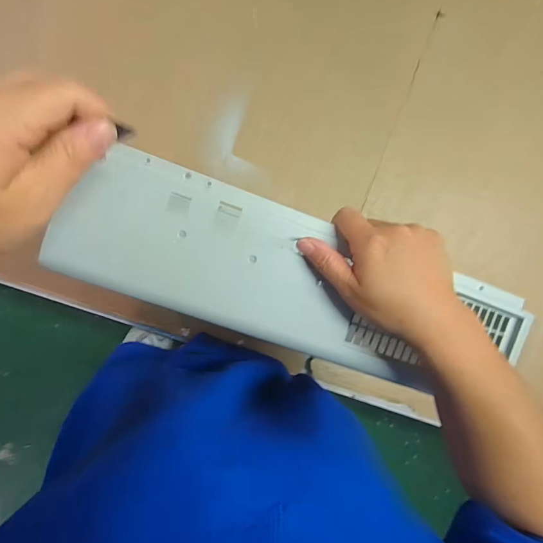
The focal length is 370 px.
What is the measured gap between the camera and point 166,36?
55.8cm

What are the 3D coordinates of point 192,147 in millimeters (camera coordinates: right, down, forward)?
(-124, -195, 578)

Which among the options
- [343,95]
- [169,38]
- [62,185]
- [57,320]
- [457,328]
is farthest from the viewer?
[57,320]

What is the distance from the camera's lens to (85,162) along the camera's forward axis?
191 millimetres

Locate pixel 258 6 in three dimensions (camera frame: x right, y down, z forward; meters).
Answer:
(-0.020, -0.406, 0.561)

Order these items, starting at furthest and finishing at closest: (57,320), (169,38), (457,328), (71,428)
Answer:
(57,320) > (169,38) > (71,428) > (457,328)

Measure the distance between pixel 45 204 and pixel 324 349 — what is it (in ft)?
0.735

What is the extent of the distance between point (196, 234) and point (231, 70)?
0.396 metres

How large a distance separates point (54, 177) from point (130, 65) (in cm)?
47.7

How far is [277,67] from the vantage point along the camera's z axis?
0.592 metres

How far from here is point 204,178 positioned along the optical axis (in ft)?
0.960

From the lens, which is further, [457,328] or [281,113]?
[281,113]

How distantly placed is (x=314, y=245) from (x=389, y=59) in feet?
1.626

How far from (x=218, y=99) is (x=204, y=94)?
0.023m

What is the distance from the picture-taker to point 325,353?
31.1cm

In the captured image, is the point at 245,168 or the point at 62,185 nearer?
the point at 62,185

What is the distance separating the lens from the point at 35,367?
1374mm

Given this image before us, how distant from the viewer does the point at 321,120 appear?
62.7 cm

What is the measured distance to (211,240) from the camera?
29.6 cm

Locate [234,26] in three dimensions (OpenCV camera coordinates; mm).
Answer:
(-56, -371, 553)

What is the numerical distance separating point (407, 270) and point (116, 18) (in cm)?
57.5

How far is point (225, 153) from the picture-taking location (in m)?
0.597

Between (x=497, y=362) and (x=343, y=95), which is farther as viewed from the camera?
(x=343, y=95)
